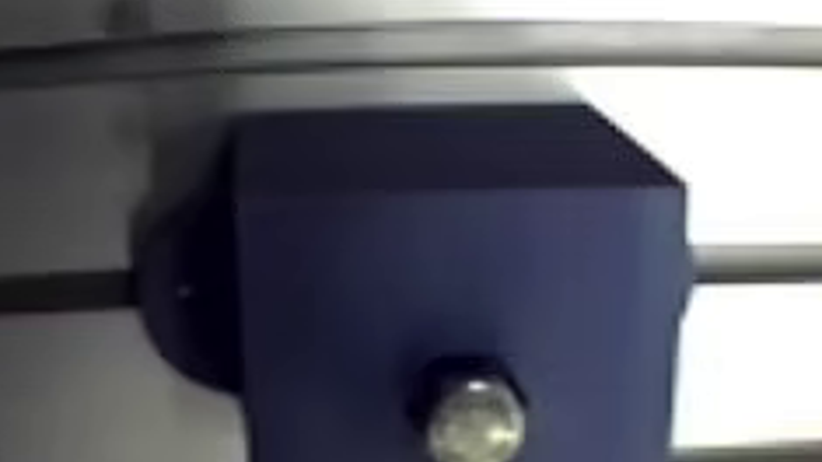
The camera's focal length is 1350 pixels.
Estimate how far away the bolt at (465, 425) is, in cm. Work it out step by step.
True size: about 1.7 cm
Opposite edges: (424, 425), (526, 425)
Size in the image = 526 - 424 = 102 px
Depth = focal length * true size / size in the image = 1350 * 1.7 / 102 = 22.5 cm
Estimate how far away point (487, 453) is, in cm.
21.9
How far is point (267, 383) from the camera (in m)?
0.223
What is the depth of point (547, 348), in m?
0.222
